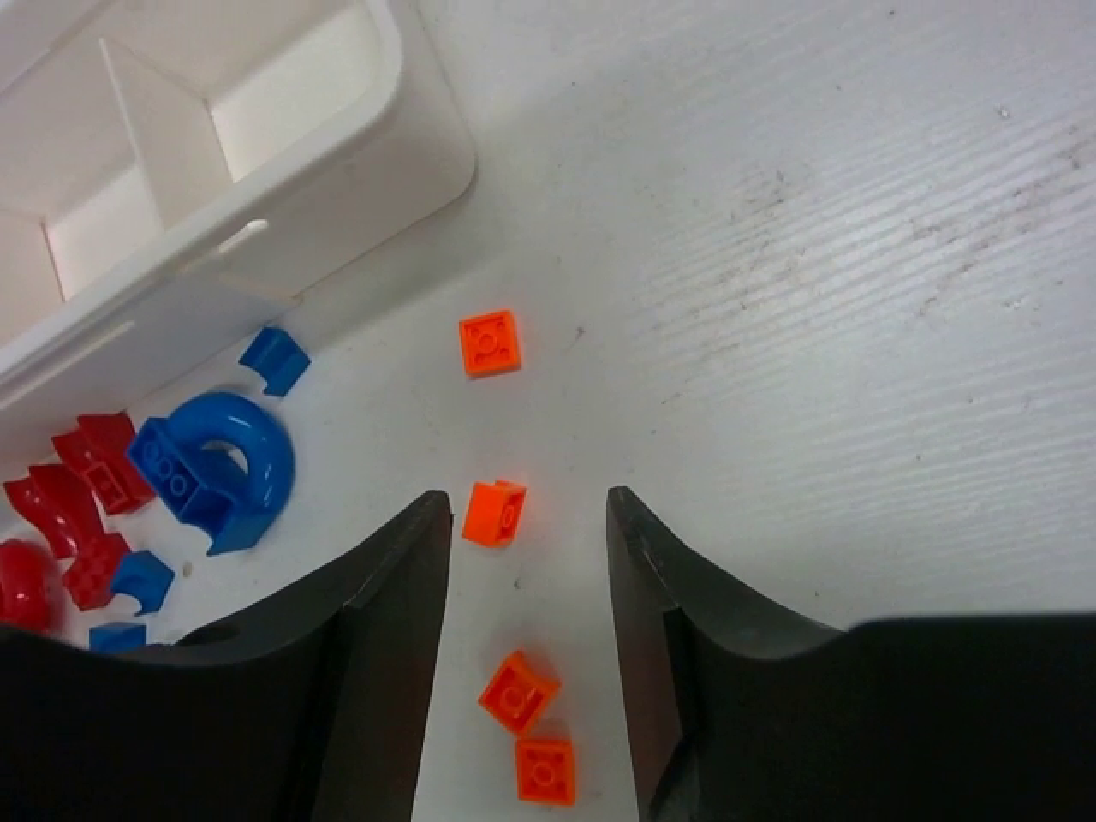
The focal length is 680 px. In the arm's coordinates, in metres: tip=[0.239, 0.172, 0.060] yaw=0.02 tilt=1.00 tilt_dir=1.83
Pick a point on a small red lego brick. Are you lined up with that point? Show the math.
Small red lego brick: pixel (516, 697)
Spot straight below the gripper: (585, 496)
Error right in the image ≈ -0.019 m
Error up in the image ≈ -0.054 m
Image right, in the arm's axes = (cos(yaw), sin(yaw)) = (cos(0.02), sin(0.02)) = (1.000, 0.020)
Image up, in the arm's axes = (-sin(yaw), cos(yaw)) = (-0.020, 1.000)
Move = error right * image right + error up * image up = -0.019 * (1.000, 0.020) + (-0.054) * (-0.020, 1.000) = (-0.018, -0.054) m
Target = tip + move = (0.239, 0.172) + (-0.018, -0.054) = (0.221, 0.118) m
Distance to move = sqrt((-0.018)^2 + (-0.054)^2) = 0.057 m
Lined up (within 0.02 m)? 0.057 >= 0.02, so no
